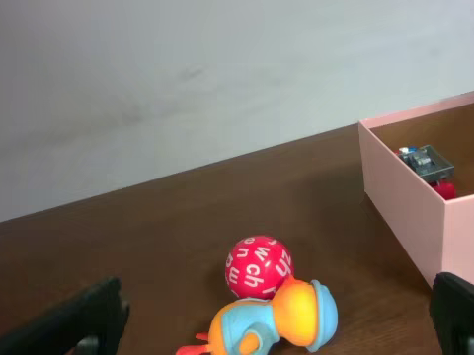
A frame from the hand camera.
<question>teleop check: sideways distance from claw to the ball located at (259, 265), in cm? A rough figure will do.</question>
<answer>Around 2 cm left.</answer>
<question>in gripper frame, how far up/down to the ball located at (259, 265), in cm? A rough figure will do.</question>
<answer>You'd move 12 cm down.</answer>
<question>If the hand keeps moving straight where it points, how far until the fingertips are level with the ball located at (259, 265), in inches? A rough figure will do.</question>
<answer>6 in or so.</answer>
